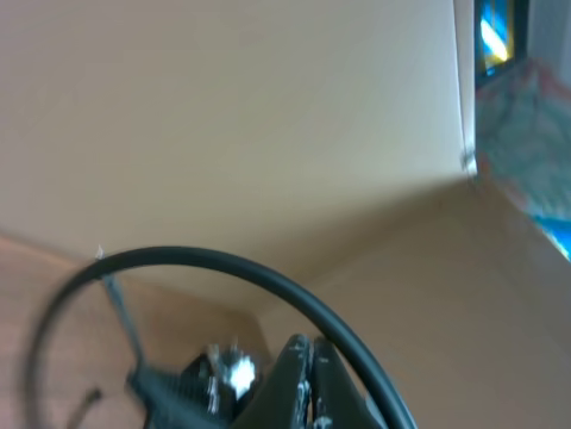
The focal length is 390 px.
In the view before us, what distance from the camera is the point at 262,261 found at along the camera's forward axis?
0.93m

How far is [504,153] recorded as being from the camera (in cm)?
270.8

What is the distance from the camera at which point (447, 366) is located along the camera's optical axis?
2.892ft

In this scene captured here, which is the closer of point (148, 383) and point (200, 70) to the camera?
point (148, 383)

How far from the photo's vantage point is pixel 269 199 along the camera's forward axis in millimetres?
758

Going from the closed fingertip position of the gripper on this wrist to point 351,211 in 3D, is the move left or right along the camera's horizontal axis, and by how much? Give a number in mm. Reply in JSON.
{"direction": "right", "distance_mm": 151}

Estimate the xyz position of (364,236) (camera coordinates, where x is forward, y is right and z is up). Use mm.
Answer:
(1026, 214, -59)

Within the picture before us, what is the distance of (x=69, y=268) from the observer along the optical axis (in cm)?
66.9

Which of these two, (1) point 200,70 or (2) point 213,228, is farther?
(2) point 213,228

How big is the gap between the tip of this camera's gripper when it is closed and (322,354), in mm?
17

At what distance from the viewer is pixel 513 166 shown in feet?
8.68

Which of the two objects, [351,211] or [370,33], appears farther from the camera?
[351,211]

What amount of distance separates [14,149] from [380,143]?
1.902ft

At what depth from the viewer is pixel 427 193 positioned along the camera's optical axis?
975 mm

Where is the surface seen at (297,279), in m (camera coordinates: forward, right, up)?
(1.075, 0.037, -0.180)

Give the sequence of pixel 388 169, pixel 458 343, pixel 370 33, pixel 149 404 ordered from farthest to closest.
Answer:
pixel 458 343 → pixel 388 169 → pixel 370 33 → pixel 149 404

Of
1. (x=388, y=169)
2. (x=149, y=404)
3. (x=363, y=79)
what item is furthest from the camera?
(x=388, y=169)

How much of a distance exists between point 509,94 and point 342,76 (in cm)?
286.6

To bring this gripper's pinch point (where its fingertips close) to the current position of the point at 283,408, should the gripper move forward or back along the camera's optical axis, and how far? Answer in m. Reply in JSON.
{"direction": "back", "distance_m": 0.036}

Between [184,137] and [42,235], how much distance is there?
10.84 inches

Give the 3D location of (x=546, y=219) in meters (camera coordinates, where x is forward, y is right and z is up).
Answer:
(2.416, 1.732, -0.035)

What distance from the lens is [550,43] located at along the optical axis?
8.326ft

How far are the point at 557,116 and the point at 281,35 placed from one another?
9.536 feet

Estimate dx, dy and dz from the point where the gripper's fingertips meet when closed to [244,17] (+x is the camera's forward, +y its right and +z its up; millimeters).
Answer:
(376, -55, 273)

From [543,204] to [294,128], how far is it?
2512 millimetres

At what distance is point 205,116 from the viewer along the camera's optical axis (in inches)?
21.99

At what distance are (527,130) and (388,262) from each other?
233.0cm
